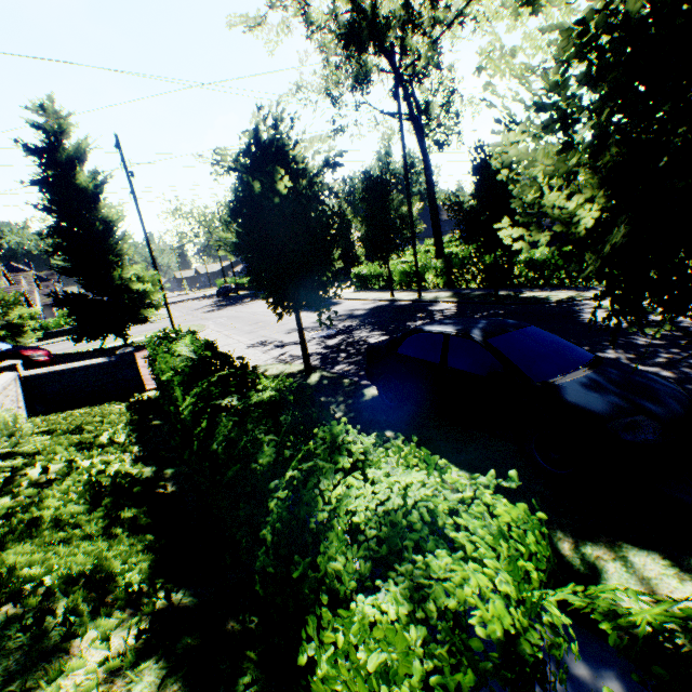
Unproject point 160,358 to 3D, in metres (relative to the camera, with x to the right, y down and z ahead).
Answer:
(-3.77, 0.25, 7.03)

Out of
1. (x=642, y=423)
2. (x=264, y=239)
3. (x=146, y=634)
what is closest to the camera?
(x=146, y=634)

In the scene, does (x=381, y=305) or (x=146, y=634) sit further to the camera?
(x=381, y=305)

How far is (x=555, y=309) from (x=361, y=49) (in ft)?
62.1

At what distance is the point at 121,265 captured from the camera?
59.8 ft

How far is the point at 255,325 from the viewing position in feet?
64.4

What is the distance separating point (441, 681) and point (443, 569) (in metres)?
0.51

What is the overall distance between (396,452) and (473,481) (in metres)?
0.52

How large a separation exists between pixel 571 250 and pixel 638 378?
8.11 ft

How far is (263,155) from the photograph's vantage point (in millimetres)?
7770

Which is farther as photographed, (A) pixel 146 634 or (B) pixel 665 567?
(B) pixel 665 567

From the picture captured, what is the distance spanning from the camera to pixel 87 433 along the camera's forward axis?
6594 millimetres

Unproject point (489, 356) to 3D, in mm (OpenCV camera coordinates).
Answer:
(1989, 143, 4805)

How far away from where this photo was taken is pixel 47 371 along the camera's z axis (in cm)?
902

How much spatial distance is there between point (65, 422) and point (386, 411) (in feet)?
21.9

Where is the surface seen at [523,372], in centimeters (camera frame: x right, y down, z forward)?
(227, 34, 442)

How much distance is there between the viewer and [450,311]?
1484 centimetres

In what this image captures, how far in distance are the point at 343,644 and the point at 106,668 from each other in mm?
1776

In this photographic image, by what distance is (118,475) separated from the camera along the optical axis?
4.91 m

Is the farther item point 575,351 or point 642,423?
point 575,351

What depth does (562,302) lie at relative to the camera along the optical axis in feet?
42.4

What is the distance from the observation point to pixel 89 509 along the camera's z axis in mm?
3945

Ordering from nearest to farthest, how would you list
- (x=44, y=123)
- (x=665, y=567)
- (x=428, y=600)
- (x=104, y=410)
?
(x=428, y=600) → (x=665, y=567) → (x=104, y=410) → (x=44, y=123)
